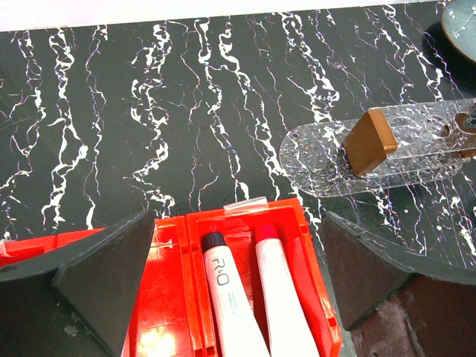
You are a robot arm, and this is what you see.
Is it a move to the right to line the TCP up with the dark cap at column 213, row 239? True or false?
False
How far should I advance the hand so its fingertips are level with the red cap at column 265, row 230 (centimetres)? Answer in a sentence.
Along the gripper's pointing direction, the red cap at column 265, row 230 lies ahead of the fingertips by 9.2 cm.
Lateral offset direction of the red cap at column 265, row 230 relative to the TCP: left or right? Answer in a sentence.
To line up with the red cap at column 265, row 230, the gripper must shift right.
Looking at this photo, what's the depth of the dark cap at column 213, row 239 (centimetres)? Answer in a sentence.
The dark cap at column 213, row 239 appears at a camera distance of 32.8 cm.
